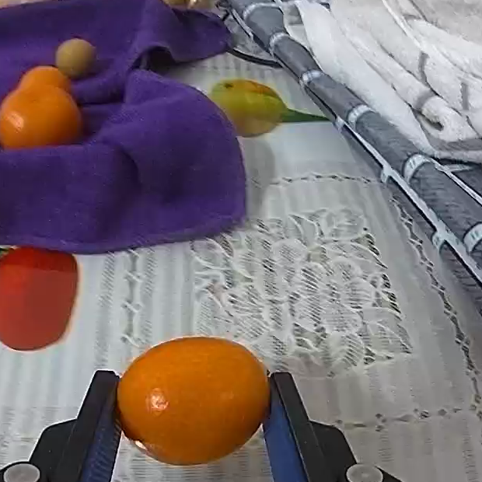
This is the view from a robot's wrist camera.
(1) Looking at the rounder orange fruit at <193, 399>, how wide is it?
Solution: 3.5 cm
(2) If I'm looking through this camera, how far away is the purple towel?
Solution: 18.7 cm
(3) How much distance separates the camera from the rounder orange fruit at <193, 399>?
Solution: 10.1 cm
